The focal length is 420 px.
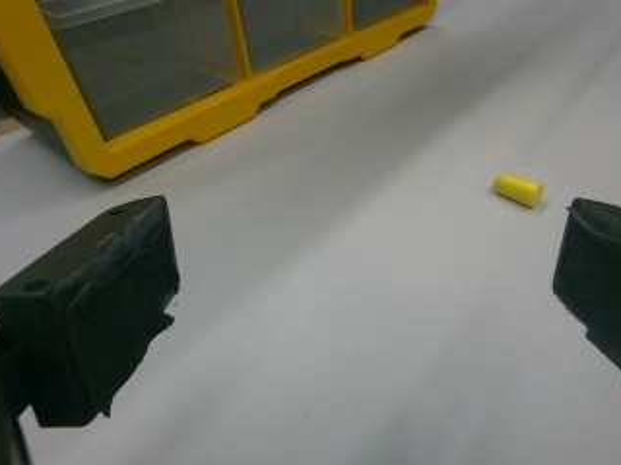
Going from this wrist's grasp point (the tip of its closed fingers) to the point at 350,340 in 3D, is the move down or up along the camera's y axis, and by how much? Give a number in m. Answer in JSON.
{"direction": "down", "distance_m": 0.047}

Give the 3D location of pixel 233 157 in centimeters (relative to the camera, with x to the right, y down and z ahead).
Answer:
(-5.1, -5.0, 28.5)

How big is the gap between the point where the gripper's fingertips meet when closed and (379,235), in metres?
0.106

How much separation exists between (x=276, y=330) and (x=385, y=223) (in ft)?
0.266

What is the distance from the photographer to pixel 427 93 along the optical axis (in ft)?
1.075

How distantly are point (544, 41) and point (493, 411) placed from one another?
385 millimetres

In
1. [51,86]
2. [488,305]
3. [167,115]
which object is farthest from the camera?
[167,115]

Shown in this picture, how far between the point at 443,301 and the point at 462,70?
0.851ft

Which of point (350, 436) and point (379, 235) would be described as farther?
point (379, 235)

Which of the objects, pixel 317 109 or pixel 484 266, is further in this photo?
pixel 317 109

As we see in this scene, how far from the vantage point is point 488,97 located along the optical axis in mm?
310

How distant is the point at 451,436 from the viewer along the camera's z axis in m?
0.132

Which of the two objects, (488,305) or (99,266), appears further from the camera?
(488,305)

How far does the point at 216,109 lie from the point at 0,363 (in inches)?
10.18

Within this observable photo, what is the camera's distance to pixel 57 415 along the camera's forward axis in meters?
0.069

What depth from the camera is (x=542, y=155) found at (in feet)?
0.806

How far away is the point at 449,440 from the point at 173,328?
11.6 centimetres

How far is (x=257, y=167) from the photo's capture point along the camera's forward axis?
0.273 meters

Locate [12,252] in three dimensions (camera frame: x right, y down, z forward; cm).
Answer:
(-15.8, 1.1, 23.4)

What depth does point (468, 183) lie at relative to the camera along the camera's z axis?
23.4 cm

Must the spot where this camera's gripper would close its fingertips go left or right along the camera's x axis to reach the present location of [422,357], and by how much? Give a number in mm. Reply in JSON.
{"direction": "right", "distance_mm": 30}

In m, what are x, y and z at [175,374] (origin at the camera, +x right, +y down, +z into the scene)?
(-0.051, 0.054, 0.164)

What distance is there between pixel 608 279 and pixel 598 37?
425mm

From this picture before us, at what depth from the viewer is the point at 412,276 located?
18.7cm

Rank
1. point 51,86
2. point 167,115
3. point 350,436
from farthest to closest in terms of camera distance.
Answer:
point 167,115
point 51,86
point 350,436

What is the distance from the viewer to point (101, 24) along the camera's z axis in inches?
9.25

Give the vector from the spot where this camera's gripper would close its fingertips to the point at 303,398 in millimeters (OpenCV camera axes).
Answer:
(-14, 64, 43)
